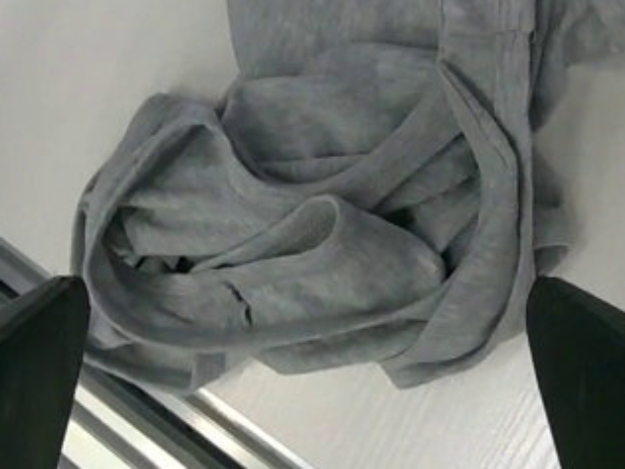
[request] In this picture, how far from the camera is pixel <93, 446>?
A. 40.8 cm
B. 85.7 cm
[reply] A
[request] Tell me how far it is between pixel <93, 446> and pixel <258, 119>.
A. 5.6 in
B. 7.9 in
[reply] B
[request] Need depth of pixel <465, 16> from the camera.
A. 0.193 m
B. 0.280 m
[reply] B
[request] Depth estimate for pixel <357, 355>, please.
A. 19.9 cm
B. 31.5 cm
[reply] B
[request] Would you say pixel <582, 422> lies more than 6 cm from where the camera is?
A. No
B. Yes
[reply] B
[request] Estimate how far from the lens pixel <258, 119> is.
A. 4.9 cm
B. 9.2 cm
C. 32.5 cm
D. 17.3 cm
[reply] C
